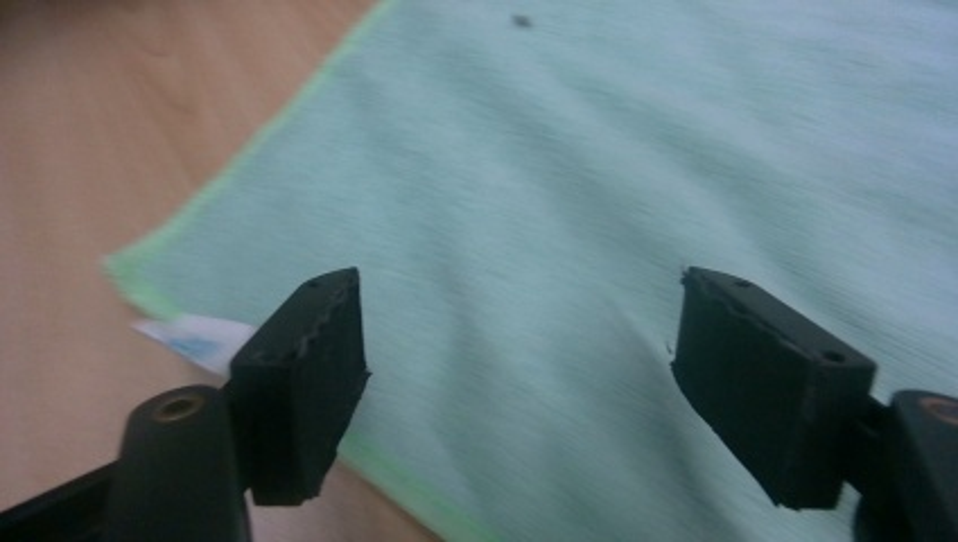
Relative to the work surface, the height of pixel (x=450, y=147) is zero millimetres.
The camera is one hundred twenty-two millimetres above the work surface.
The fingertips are nineteen millimetres off the work surface.
